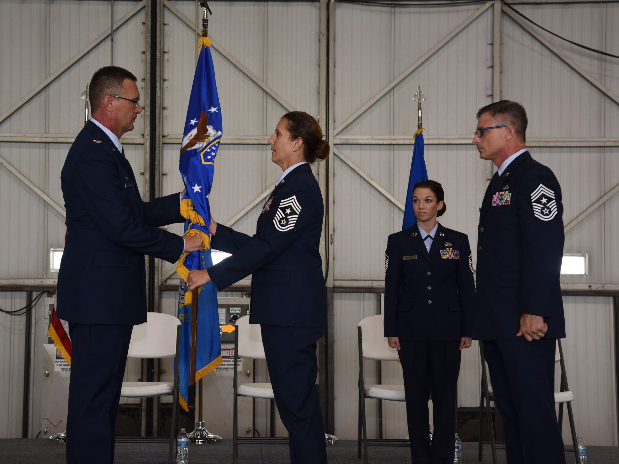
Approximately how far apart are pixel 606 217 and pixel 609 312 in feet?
3.15

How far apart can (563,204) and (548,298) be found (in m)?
3.89

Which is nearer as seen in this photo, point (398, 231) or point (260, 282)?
point (260, 282)

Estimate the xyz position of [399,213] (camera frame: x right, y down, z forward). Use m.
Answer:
(0.93, -0.19, 5.70)

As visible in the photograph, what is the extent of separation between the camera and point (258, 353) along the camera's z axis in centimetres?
405

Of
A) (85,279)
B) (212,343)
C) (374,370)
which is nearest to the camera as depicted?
(85,279)

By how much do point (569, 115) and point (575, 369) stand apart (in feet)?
8.43

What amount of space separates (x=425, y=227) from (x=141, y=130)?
10.9 ft

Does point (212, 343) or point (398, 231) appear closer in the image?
point (212, 343)

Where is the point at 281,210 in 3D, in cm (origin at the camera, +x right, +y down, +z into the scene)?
(-12, -9, 245)

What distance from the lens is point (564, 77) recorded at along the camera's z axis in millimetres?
5723

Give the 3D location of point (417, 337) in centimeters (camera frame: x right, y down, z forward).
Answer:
(65, 64, 335)

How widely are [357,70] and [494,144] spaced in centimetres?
352

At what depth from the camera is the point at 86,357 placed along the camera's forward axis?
2.26m

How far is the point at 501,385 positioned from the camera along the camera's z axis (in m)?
2.38

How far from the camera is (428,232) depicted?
3.64 m

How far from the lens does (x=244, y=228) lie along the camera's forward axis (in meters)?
5.72

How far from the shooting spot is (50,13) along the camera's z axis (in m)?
5.74

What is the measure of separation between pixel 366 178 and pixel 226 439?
280 cm

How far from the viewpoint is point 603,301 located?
5.54 m

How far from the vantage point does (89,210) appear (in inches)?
90.9

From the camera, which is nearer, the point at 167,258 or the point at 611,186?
the point at 167,258

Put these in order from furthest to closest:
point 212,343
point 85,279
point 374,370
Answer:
point 374,370 > point 212,343 > point 85,279
